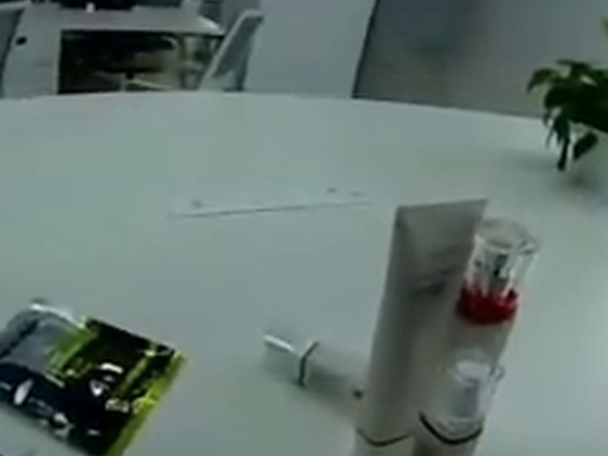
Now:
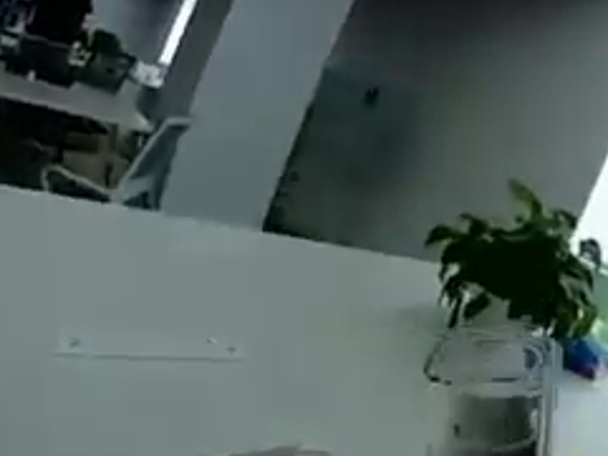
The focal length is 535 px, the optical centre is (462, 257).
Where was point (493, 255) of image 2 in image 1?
[595, 96]
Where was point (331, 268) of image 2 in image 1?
[432, 125]
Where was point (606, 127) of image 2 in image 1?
out of view
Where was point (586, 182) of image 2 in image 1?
out of view
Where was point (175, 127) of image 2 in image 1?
[250, 20]
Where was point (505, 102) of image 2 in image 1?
out of view
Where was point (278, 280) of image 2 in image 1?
[384, 137]
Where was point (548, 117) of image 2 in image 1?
out of view
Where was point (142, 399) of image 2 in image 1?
[272, 244]
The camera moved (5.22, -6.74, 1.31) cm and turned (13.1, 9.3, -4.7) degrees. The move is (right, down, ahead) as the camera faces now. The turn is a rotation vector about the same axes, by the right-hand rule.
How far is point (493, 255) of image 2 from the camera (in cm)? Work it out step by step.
Same point in image 1: (595, 96)
Lens distortion: too large to triangulate
Estimated depth ≈ 110.9 cm
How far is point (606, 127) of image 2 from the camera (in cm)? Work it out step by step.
Same point in image 1: out of view, so can't triangulate
Estimated depth ≈ 270.7 cm
